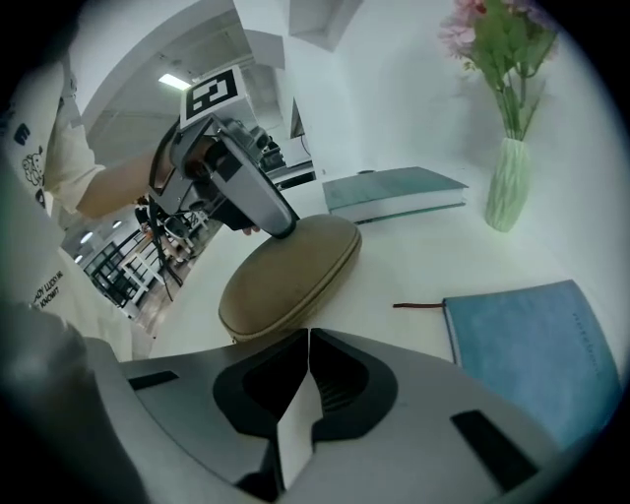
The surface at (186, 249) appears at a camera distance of 2.52 metres.
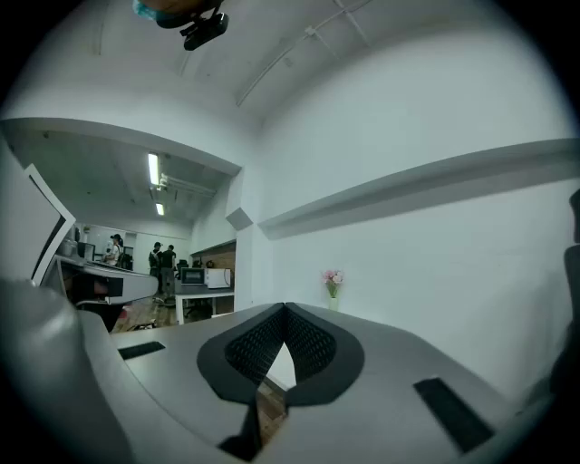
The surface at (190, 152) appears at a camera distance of 1.01 metres.
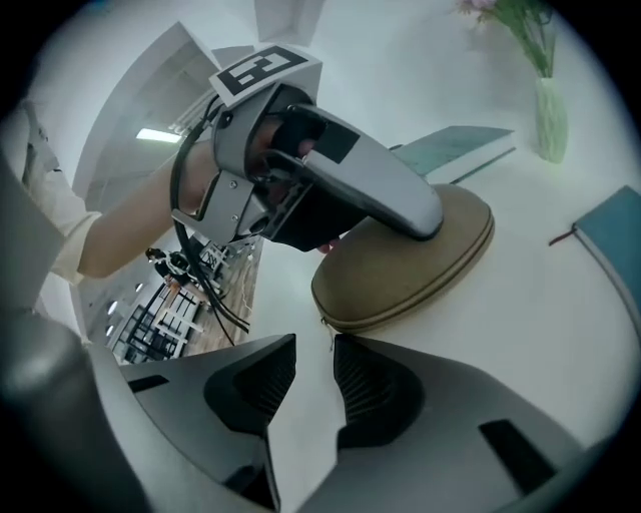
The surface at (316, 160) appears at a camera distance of 0.08 metres.
